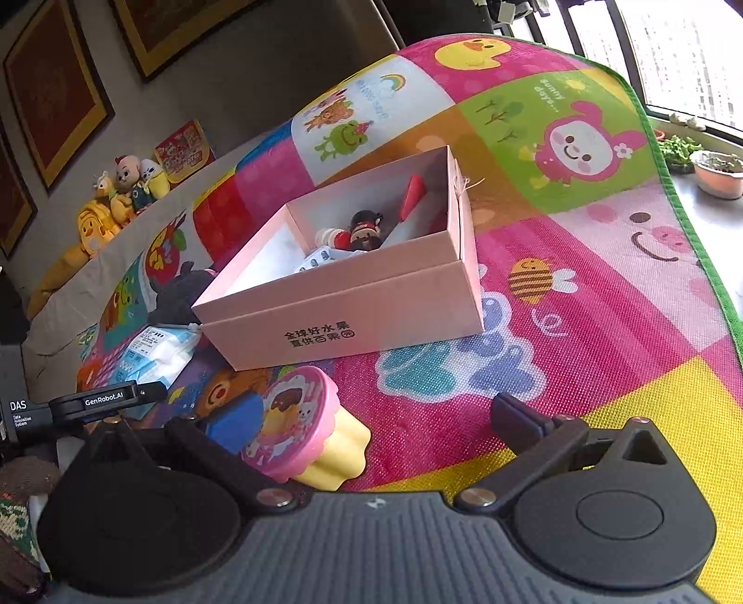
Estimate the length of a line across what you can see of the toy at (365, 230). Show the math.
Physical span: about 3.0 cm
Opposite edges: (349, 230), (380, 231)
Span in pixels = sqrt((380 - 349)^2 + (231 - 230)^2) = 31 px
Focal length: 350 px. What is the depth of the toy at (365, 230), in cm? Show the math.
Distance from the camera = focal length * physical span / span in pixels = 350 * 3.0 / 31 = 33.9 cm
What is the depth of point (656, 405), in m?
0.115
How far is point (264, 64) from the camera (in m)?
0.983
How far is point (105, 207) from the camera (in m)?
1.221
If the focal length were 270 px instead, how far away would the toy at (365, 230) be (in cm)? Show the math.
Distance from the camera = focal length * physical span / span in pixels = 270 * 3.0 / 31 = 26.1 cm
